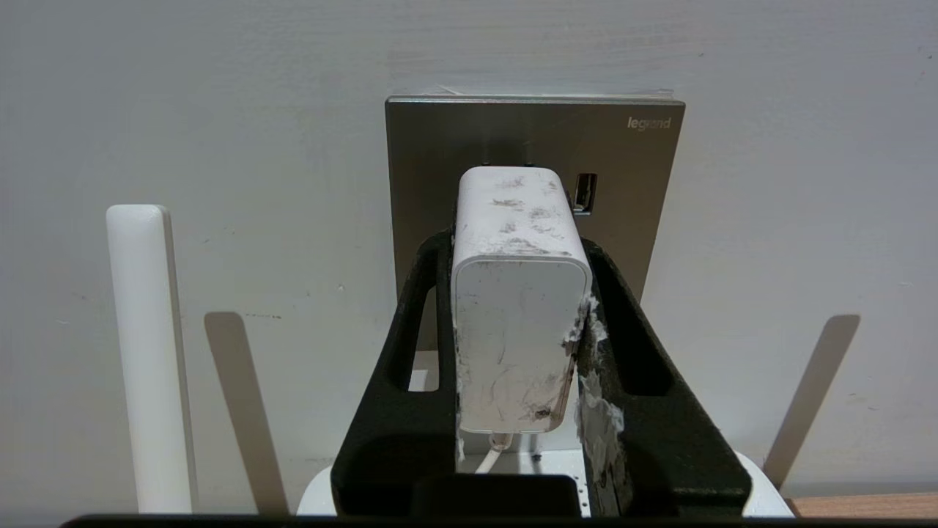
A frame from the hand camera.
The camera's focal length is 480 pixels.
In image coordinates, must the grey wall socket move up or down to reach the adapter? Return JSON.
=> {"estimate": "down"}
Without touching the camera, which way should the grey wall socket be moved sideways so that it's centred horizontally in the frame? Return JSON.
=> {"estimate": "left"}
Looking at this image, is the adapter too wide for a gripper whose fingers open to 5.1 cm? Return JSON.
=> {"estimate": false}
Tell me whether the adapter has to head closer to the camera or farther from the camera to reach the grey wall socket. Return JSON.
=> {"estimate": "farther"}
